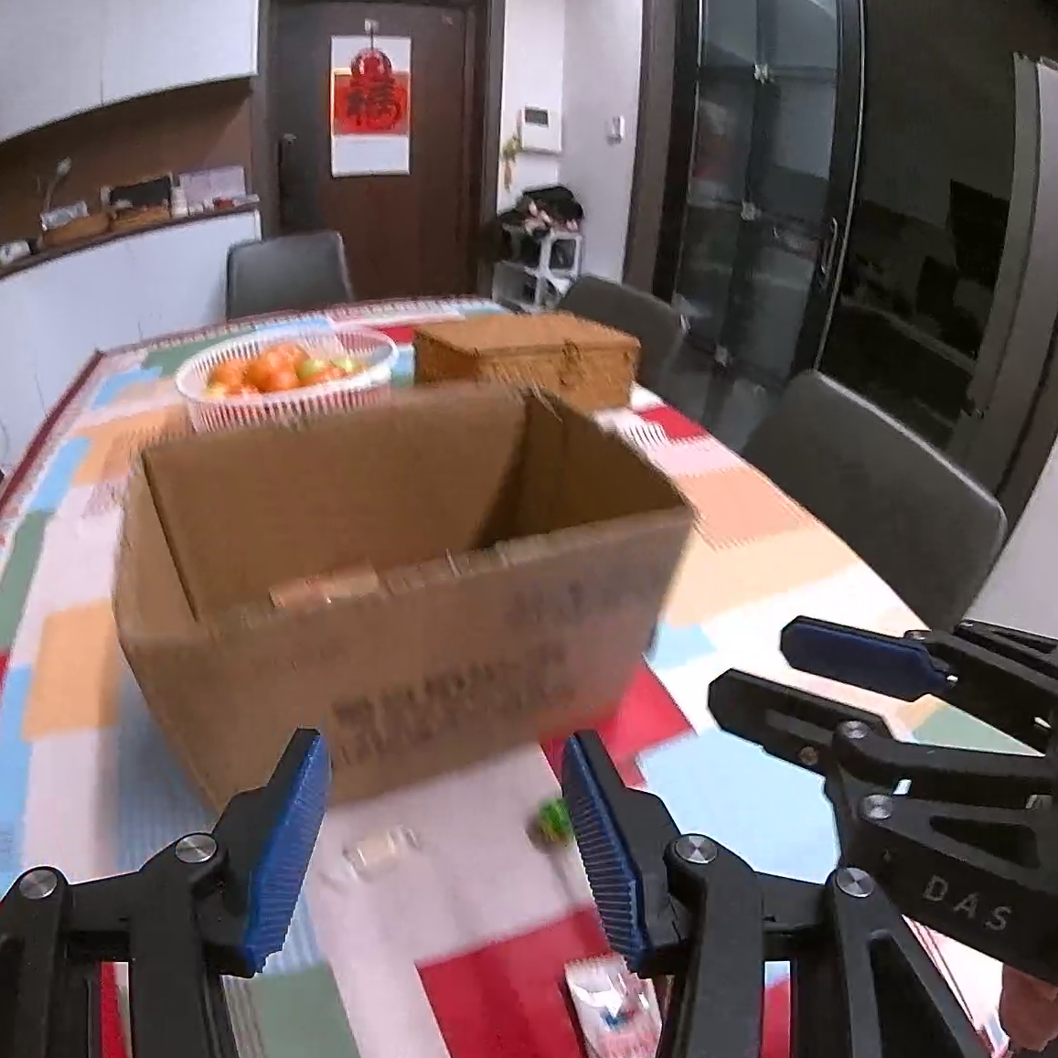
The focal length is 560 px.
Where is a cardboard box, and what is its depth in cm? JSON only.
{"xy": [545, 632], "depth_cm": 23.0}
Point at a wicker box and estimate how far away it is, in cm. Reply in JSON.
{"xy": [566, 356], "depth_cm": 58.7}
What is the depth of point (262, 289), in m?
1.427
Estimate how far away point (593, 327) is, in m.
0.665
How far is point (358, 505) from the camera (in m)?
0.326
